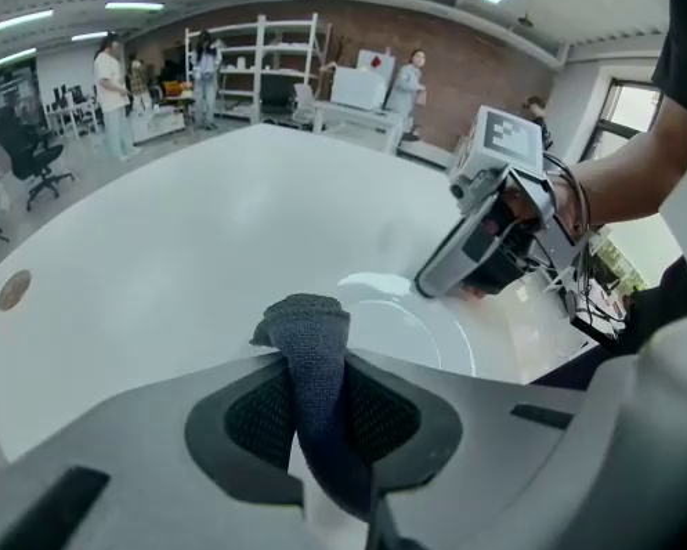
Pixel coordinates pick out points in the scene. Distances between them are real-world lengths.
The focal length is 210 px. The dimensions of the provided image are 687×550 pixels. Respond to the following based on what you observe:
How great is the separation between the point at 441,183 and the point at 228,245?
53.7cm

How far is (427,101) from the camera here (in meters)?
2.995

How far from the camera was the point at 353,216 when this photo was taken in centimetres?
31.6

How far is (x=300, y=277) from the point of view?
0.703 feet

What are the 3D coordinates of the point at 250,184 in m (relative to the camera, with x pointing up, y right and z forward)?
(0.149, -0.151, 0.302)

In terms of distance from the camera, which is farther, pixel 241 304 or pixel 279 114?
pixel 279 114

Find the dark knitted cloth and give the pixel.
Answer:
[307,342]

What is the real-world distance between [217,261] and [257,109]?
14.060 feet

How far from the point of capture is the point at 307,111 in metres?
2.929

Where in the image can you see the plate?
(408, 328)

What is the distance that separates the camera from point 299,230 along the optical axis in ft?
0.857

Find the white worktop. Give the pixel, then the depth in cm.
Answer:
(181,239), 19.2 cm

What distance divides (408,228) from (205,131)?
4.147 metres

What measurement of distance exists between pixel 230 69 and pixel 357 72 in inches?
160.53

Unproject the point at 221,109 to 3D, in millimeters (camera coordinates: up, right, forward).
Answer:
(3710, -2663, 3327)

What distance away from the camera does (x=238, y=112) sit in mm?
3304

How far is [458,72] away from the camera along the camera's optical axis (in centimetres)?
251.7

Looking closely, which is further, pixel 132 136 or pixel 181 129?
pixel 181 129

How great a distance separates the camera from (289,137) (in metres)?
0.498

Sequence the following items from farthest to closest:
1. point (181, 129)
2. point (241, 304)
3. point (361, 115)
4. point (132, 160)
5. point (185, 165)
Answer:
point (181, 129), point (132, 160), point (361, 115), point (185, 165), point (241, 304)
